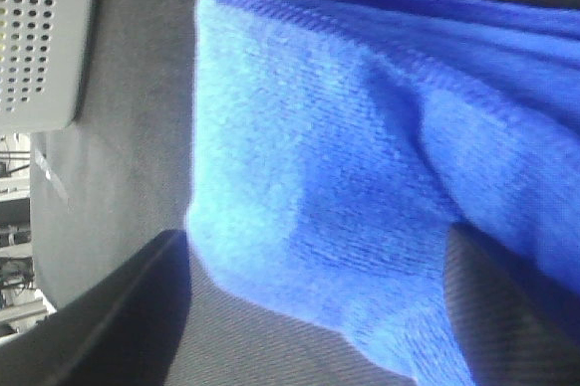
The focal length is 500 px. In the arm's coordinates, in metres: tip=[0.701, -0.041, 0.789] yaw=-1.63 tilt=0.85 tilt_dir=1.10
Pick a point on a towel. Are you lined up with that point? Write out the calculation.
Towel: at (325, 160)
Going straight down, the gripper lands at: (357, 249)
Offset right in the picture: about -0.006 m
Offset up in the picture: about 0.023 m
Picture right, in the arm's axes = (cos(yaw), sin(yaw)) = (cos(-1.63), sin(-1.63)) = (-0.059, -0.998)
Picture up, in the arm's axes = (-sin(yaw), cos(yaw)) = (0.998, -0.059)
Move = offset right * picture right + offset up * picture up = -0.006 * (-0.059, -0.998) + 0.023 * (0.998, -0.059) = (0.023, 0.005) m
Goal = tip + move = (0.701, -0.041) + (0.023, 0.005) = (0.724, -0.036) m
Distance to move = sqrt(0.023^2 + 0.005^2) = 0.024 m
Lined up (within 0.02 m)? 0.024 >= 0.02, so no
